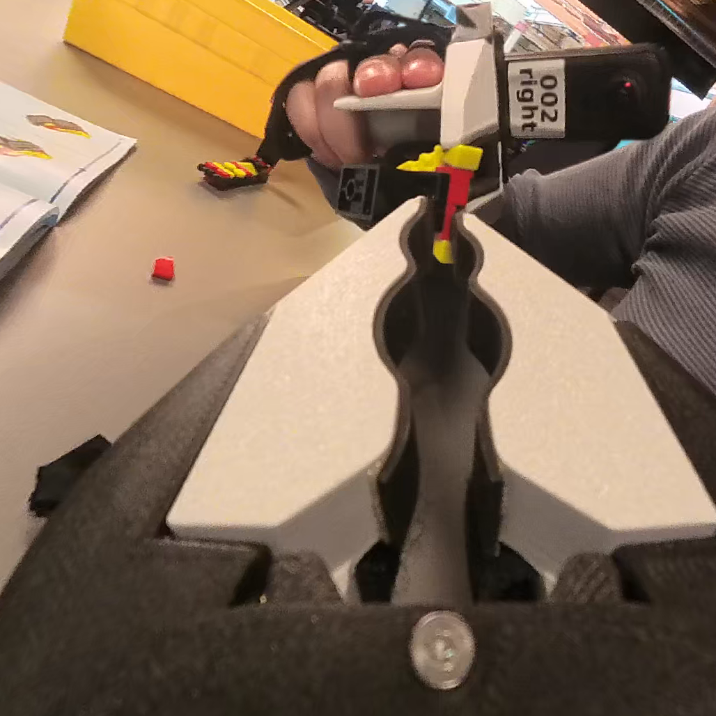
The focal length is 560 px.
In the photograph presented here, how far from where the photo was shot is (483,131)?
153mm

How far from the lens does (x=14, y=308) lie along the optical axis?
0.685ft

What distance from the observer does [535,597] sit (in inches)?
8.50

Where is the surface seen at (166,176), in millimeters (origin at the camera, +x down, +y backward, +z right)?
(-114, -353, -113)

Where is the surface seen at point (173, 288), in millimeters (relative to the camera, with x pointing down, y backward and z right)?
(-34, -263, -78)

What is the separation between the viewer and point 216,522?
72 millimetres

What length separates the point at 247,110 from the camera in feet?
1.637

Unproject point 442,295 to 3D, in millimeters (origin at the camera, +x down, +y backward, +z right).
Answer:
(-51, -422, 68)

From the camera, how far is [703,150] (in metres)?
0.335

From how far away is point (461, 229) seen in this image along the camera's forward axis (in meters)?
0.118

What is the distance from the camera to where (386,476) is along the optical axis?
7.4 centimetres

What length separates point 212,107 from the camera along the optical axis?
19.53 inches
